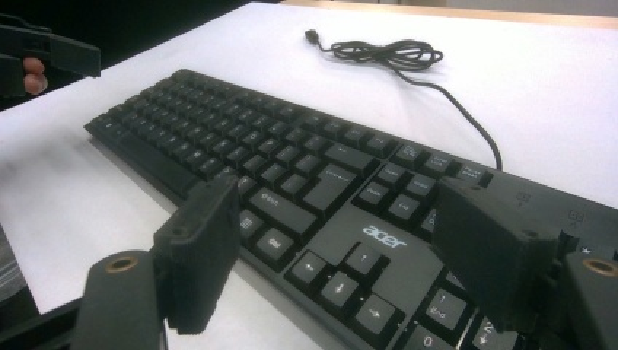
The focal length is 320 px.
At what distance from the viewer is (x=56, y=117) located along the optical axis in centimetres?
37.8

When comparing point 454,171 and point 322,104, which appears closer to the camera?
point 454,171

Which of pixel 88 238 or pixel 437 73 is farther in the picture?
pixel 437 73

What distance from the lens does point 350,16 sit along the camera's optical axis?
0.47 meters

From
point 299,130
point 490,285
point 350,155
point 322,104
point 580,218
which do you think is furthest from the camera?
point 322,104

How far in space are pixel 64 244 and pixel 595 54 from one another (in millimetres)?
464

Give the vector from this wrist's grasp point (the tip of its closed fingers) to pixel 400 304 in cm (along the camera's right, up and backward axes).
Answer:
(3.1, -4.9, -2.4)

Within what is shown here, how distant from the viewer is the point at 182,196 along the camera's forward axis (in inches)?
8.42

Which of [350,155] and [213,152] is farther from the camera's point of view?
[213,152]

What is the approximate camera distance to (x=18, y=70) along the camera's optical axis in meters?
0.20

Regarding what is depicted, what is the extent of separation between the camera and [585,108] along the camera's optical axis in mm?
234

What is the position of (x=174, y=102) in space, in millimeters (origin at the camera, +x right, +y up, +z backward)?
(-132, 71, -311)

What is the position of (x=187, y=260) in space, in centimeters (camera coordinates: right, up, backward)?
(-2.5, -1.7, -6.4)

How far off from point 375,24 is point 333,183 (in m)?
0.33

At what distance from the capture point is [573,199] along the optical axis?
15.9 cm

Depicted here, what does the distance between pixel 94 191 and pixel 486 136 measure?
1.018 feet

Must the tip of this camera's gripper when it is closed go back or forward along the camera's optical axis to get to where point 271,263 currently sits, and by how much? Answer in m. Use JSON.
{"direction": "forward", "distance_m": 0.051}

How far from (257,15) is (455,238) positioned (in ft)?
1.87

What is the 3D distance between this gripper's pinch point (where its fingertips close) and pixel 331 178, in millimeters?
84

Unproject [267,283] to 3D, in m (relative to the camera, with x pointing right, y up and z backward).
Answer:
(-0.023, -0.060, -0.174)

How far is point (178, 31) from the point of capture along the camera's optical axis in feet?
1.92

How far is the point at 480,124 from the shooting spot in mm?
241

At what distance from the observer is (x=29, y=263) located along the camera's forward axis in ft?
0.70

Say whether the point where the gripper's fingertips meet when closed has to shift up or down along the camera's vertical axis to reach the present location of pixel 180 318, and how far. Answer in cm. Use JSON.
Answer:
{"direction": "down", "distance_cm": 2.4}

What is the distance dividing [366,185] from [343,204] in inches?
0.72

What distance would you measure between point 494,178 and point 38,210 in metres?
0.33

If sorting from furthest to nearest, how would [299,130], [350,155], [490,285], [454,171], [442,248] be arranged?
[299,130], [350,155], [454,171], [442,248], [490,285]
